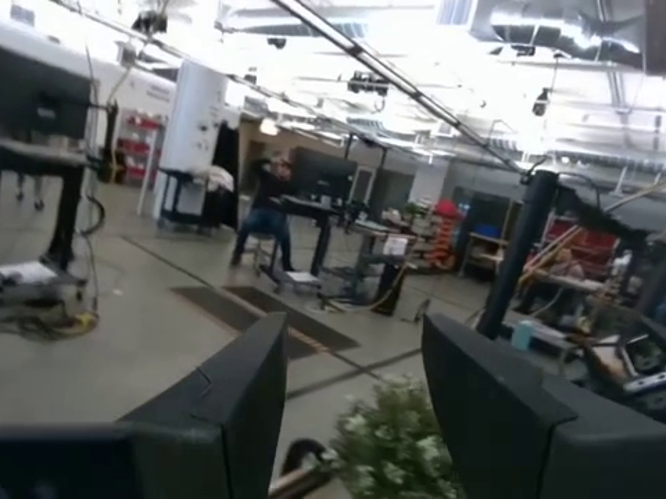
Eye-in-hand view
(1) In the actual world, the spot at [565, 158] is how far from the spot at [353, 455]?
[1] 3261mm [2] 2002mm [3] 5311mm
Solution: 3
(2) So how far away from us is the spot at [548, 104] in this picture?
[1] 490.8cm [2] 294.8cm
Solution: 1
